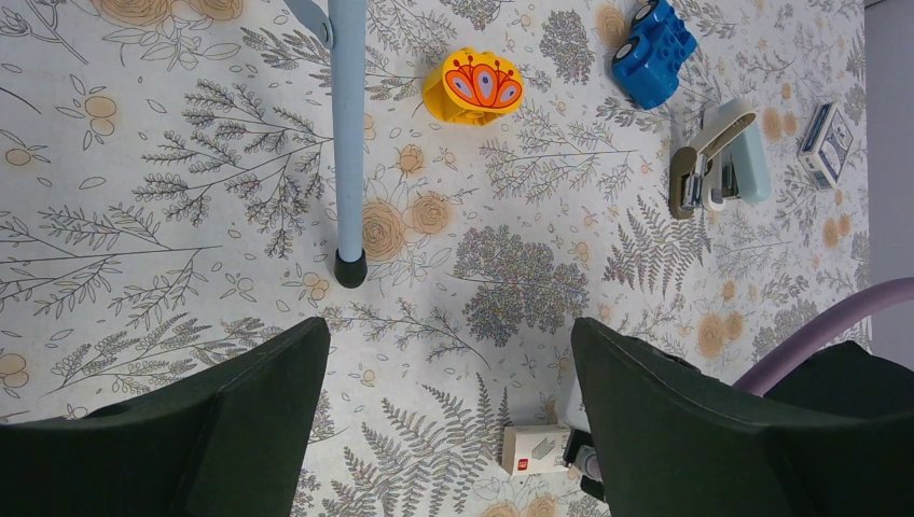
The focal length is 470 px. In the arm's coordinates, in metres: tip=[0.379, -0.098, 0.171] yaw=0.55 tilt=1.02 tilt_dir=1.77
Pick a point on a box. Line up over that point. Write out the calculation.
Box: pixel (535, 442)
Going straight down, the gripper lands at: (330, 305)
Gap right in the picture ≈ 0.149 m
Gap up in the picture ≈ -0.103 m
Picture right, in the arm's axes = (cos(yaw), sin(yaw)) = (cos(0.55), sin(0.55)) = (0.853, 0.523)
Picture up, in the arm's axes = (-sin(yaw), cos(yaw)) = (-0.523, 0.853)
Move = gap right · picture right + gap up · picture up = 0.149 · (0.853, 0.523) + (-0.103) · (-0.523, 0.853) = (0.181, -0.010) m
New position = tip + move = (0.379, -0.098) + (0.181, -0.010) = (0.560, -0.108) m
Length of the move = √(0.181² + (-0.010)²) = 0.181 m
Lined up to begin with (within 0.02 m)? 0.181 ≥ 0.02, so no
